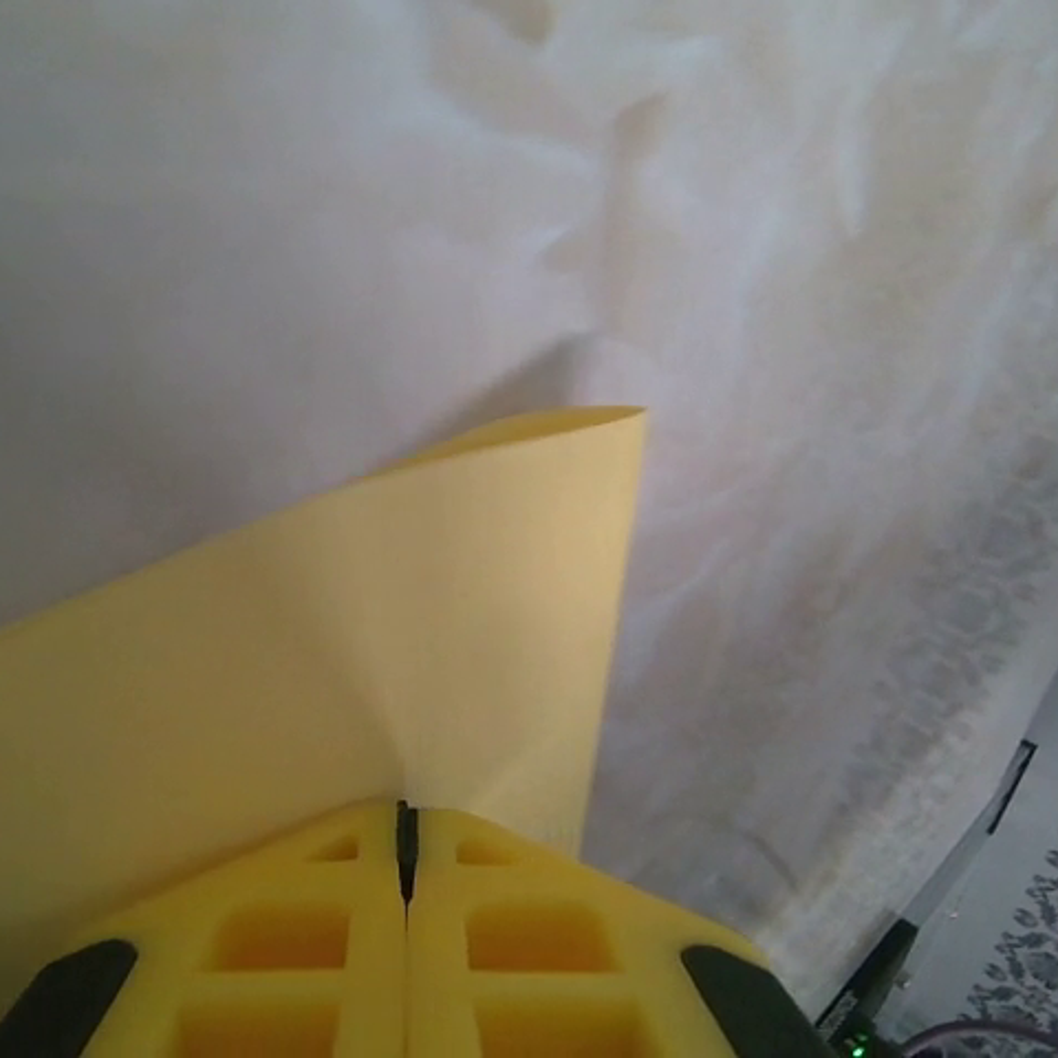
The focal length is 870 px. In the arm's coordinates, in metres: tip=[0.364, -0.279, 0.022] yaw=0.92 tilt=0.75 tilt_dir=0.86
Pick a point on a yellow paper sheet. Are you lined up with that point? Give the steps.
Yellow paper sheet: pixel (395, 638)
Where the gripper would land if it went straight down: (386, 833)
Offset right in the image ≈ 0.000 m
Offset up in the image ≈ 0.028 m
Image right, in the arm's axes = (cos(yaw), sin(yaw)) = (cos(0.92), sin(0.92)) = (0.606, 0.796)
Image up, in the arm's axes = (-sin(yaw), cos(yaw)) = (-0.796, 0.606)
Move = offset right * image right + offset up * image up = 0.000 * (0.606, 0.796) + 0.028 * (-0.796, 0.606) = (-0.022, 0.017) m
New position = tip + move = (0.364, -0.279) + (-0.022, 0.017) = (0.342, -0.262) m
Length of the move = sqrt((-0.022)^2 + 0.017^2) = 0.028 m
Lined up (within 0.02 m)? 0.028 >= 0.02, so no
